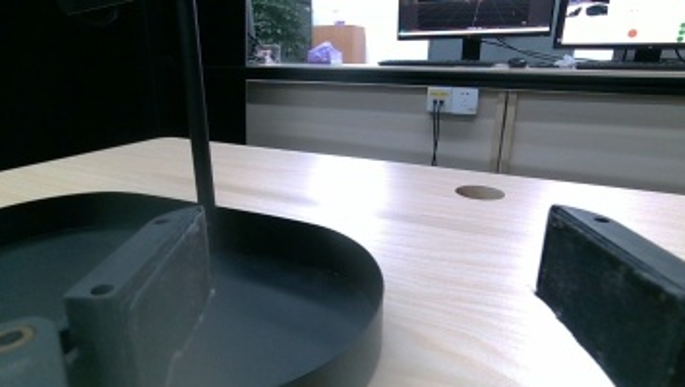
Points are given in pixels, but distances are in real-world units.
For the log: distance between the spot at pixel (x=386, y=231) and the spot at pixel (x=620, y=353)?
267 millimetres

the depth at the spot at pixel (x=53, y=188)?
448 millimetres

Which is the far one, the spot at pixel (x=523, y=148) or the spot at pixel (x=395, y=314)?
The spot at pixel (x=523, y=148)

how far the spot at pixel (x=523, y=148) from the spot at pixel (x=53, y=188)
1283 millimetres

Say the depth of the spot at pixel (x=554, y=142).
1309 millimetres

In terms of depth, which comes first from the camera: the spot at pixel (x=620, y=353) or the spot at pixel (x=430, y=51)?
The spot at pixel (x=620, y=353)

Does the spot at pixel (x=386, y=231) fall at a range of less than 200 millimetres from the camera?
No

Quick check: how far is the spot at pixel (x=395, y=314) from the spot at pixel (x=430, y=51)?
2075 millimetres

